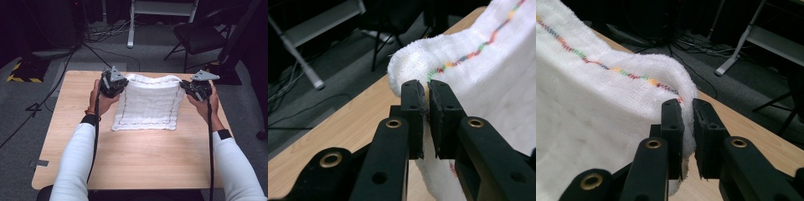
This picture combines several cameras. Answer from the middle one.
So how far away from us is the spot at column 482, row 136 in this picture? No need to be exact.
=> The camera is 6 cm from the spot at column 482, row 136.
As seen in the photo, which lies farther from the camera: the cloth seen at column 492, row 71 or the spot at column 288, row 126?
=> The spot at column 288, row 126 is further.
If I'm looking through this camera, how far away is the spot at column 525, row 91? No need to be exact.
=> Roughly 19 cm.
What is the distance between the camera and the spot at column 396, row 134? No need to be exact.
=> Its depth is about 7 cm.
